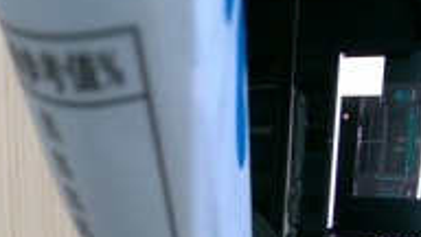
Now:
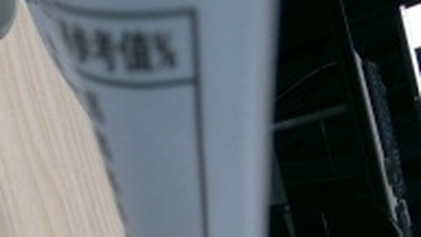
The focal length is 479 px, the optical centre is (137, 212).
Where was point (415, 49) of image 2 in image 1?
[342, 96]
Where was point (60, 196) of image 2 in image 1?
out of view
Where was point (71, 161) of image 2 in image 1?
[5, 108]
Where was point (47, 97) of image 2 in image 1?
out of view
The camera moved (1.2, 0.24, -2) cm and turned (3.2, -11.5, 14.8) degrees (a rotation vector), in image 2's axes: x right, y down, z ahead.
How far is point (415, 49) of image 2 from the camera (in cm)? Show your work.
Same point in image 1: (342, 96)
Lens distortion: small
Without the rotation = (342, 96) rotated by (-3.2, 11.5, -14.8) degrees = (424, 47)
Shift in x = 424 − 415 = 9 px, too small to triangulate
Depth ≈ 159.1 cm
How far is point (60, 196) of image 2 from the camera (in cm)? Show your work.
Same point in image 1: out of view, so can't triangulate
Depth ≈ 28.6 cm
